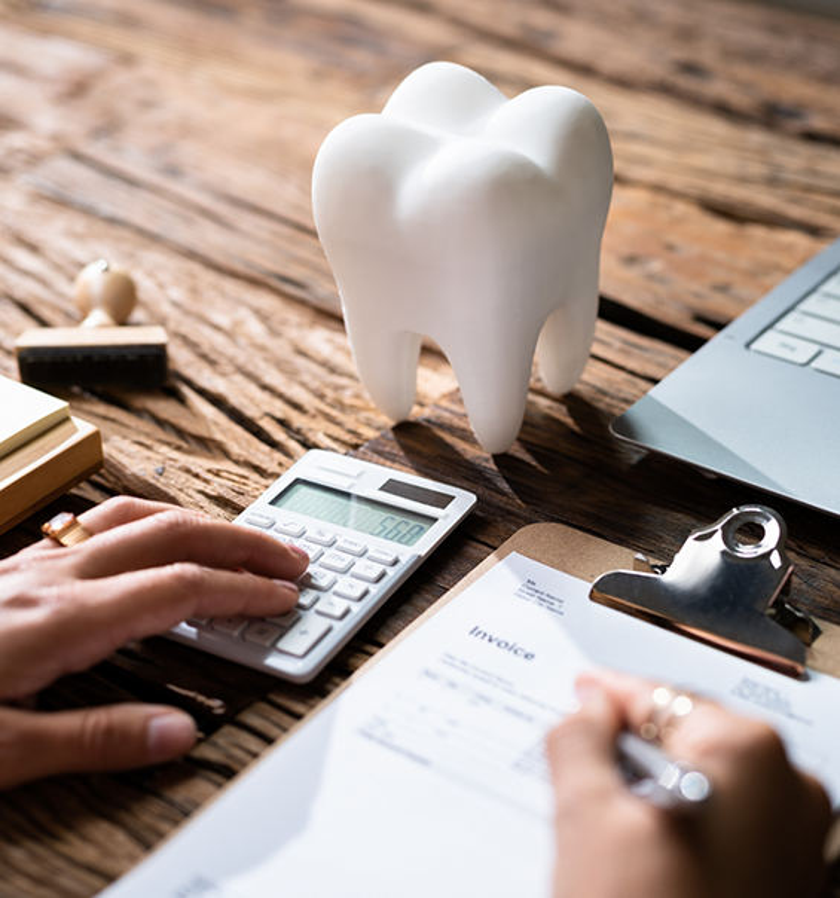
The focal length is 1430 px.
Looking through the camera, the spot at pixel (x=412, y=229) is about forty-nine centimetres away.
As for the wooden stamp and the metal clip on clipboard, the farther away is the wooden stamp.
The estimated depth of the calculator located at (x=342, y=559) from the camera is forty-eight centimetres.
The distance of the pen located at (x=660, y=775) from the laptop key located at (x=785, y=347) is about twenty-six centimetres.
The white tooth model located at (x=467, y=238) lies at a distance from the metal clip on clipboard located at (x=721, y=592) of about fourteen centimetres.
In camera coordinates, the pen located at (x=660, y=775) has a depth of thirty-eight centimetres.
